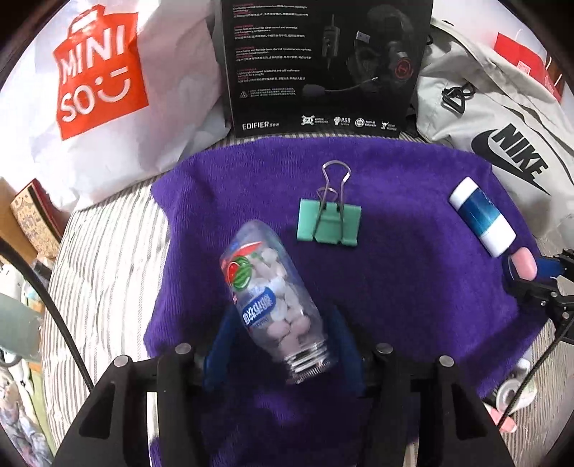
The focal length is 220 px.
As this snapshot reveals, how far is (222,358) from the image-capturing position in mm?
79

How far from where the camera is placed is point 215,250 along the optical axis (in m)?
0.134

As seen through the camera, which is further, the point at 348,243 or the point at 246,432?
the point at 348,243

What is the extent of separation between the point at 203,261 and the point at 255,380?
0.242 ft

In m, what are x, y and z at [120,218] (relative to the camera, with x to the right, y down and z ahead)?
(-0.157, -0.029, 0.169)

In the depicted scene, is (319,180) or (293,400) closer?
(293,400)

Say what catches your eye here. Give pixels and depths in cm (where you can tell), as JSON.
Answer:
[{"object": "clear capless candy bottle", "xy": [273, 295]}, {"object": "blue-and-white cylinder", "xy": [481, 217]}, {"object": "purple towel", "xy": [413, 287], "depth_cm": 13.2}, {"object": "black headset box", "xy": [323, 65], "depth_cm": 15.5}, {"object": "white shopping bag", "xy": [100, 90]}, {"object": "green binder clip", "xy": [328, 225], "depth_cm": 14.3}]

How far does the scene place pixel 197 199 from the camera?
13.6 cm

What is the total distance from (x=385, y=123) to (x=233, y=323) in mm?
268

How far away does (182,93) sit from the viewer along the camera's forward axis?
0.133m

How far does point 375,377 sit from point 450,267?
0.129 metres

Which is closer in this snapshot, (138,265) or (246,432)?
(246,432)

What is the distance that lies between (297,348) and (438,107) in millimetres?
303

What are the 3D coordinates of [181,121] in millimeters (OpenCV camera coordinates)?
(-90, -112, 155)

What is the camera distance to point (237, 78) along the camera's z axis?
0.524 ft

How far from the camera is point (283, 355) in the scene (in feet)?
0.284

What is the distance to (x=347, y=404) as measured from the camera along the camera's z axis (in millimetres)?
97

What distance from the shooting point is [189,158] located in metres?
0.149
